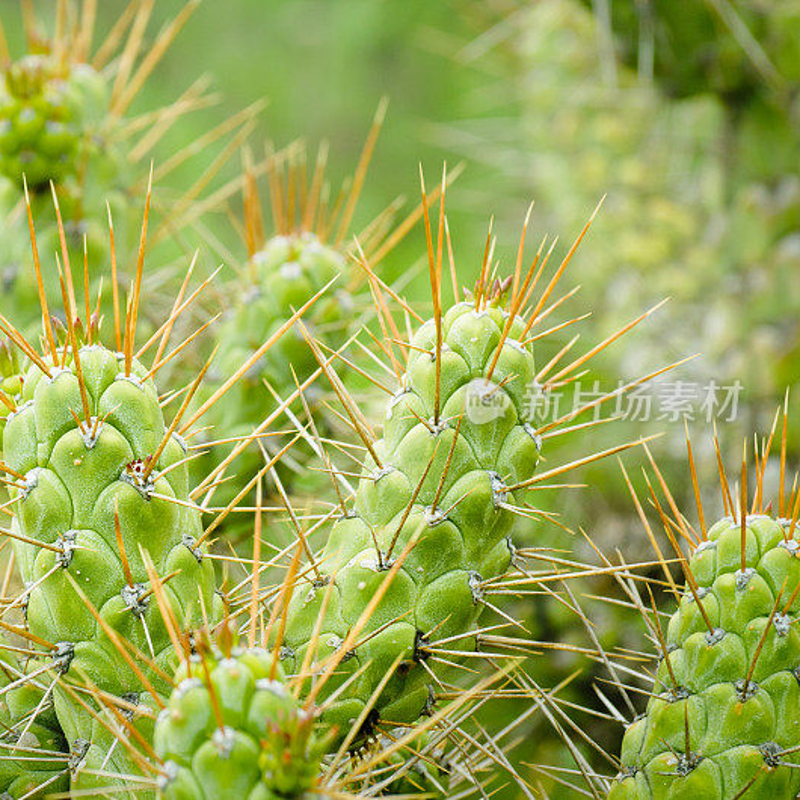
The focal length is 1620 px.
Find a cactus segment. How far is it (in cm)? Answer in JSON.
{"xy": [103, 523], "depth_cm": 38.6}
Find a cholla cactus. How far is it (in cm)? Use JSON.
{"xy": [433, 500], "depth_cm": 39.7}
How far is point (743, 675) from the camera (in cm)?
40.5
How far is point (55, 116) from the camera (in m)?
0.521
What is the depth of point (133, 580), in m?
0.388
